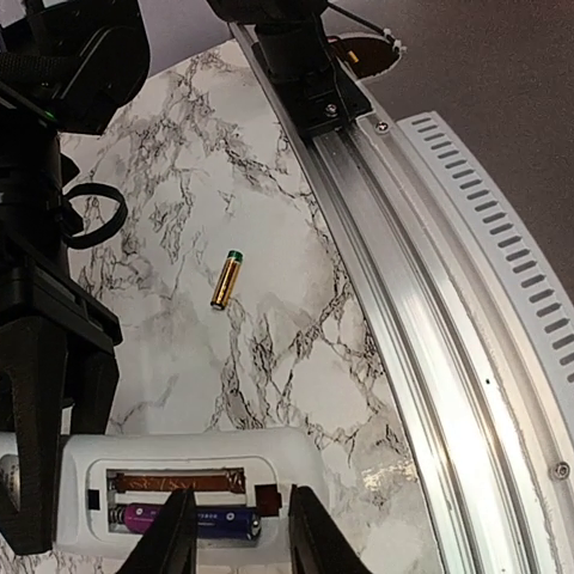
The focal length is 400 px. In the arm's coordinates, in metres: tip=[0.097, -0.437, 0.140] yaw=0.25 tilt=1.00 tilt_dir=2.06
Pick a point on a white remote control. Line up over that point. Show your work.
White remote control: pixel (89, 480)
Where the gripper would land: (263, 505)
Offset right in the picture ≈ -0.055 m
Offset up in the picture ≈ 0.007 m
Picture right, in the arm's axes = (cos(yaw), sin(yaw)) = (cos(0.25), sin(0.25)) = (0.969, 0.247)
Picture up, in the arm's axes = (-sin(yaw), cos(yaw)) = (-0.247, 0.969)
Move = offset right × picture right + offset up × picture up = -0.055 × (0.969, 0.247) + 0.007 × (-0.247, 0.969) = (-0.055, -0.007) m
Goal = tip + move = (0.097, -0.437) + (-0.055, -0.007) = (0.042, -0.444) m
Distance to move = √((-0.055)² + (-0.007)²) = 0.055 m
Lined up before moving (within 0.02 m)? 0.055 ≥ 0.02, so no
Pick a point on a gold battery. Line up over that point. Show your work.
Gold battery: pixel (226, 279)
Where the gripper would land: (263, 505)
Offset right in the picture ≈ -0.053 m
Offset up in the picture ≈ 0.151 m
Picture right, in the arm's axes = (cos(yaw), sin(yaw)) = (cos(0.25), sin(0.25)) = (0.969, 0.247)
Picture up, in the arm's axes = (-sin(yaw), cos(yaw)) = (-0.247, 0.969)
Move = offset right × picture right + offset up × picture up = -0.053 × (0.969, 0.247) + 0.151 × (-0.247, 0.969) = (-0.089, 0.133) m
Goal = tip + move = (0.097, -0.437) + (-0.089, 0.133) = (0.008, -0.304) m
Distance to move = √((-0.089)² + 0.133²) = 0.160 m
Lined up before moving (within 0.02 m)? 0.160 ≥ 0.02, so no
